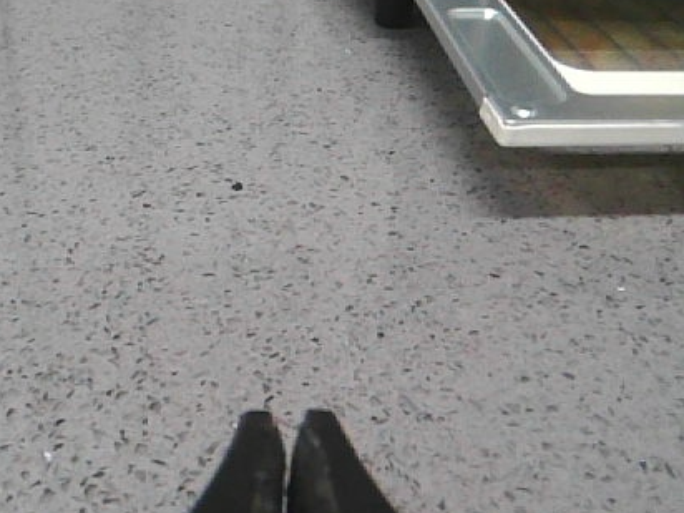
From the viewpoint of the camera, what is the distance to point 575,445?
0.18 metres

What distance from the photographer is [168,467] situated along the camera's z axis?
169 millimetres

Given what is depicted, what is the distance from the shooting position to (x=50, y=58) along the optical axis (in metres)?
0.33

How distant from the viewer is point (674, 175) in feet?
0.95

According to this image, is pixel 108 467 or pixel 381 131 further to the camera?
pixel 381 131

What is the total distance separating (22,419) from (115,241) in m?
0.07

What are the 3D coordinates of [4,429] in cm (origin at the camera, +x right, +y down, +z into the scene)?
(-7.2, 3.7, 17.2)

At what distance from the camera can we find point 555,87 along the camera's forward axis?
0.837 ft

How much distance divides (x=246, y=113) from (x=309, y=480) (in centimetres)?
22.9

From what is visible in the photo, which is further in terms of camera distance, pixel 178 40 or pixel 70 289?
pixel 178 40

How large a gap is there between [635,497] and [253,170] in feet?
0.50

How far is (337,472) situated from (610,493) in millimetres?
100

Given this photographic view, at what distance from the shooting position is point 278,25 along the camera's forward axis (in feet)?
1.25

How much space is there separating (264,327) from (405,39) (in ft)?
0.70

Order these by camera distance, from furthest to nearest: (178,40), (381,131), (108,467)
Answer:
(178,40)
(381,131)
(108,467)

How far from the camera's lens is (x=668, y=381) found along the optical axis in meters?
0.20

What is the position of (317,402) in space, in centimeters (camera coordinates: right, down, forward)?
(-0.6, 3.3, 18.7)

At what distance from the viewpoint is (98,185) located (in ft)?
0.84

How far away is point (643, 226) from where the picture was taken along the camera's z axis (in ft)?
0.85

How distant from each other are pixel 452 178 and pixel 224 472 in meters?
0.20

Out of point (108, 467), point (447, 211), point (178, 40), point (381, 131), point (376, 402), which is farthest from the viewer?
point (178, 40)

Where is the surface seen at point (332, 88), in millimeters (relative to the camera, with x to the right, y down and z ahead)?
(-4, -67, 328)

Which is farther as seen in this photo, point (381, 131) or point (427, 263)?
point (381, 131)
